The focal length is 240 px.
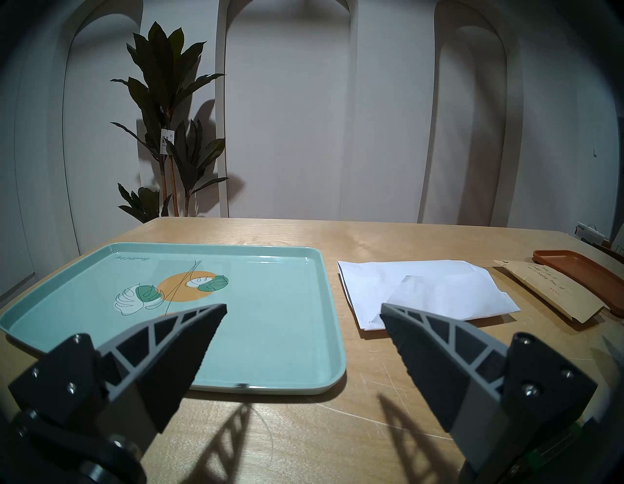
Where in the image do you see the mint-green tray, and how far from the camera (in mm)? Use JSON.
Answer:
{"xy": [323, 337], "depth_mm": 199}

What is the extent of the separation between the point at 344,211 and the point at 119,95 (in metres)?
1.724

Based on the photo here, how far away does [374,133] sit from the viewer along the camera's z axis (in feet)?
4.611

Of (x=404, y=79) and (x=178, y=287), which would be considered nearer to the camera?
(x=178, y=287)

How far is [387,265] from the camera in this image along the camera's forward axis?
28.0 centimetres

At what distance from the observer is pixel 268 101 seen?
4.749 feet

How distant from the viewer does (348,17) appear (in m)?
1.305

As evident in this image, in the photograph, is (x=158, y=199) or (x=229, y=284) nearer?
(x=229, y=284)

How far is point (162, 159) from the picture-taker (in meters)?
1.176

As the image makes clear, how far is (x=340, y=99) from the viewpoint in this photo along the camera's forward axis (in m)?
1.467

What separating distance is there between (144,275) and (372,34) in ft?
5.450

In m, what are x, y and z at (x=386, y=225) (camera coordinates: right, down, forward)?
(0.183, -0.036, 0.551)

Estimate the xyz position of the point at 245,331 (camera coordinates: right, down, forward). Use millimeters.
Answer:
(-55, 80, 204)

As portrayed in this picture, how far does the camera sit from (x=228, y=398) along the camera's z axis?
0.471 ft

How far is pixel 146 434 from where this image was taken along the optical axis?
2.16 inches

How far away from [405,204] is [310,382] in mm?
1583

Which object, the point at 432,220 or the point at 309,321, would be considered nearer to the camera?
the point at 309,321

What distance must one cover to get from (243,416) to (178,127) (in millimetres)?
1388
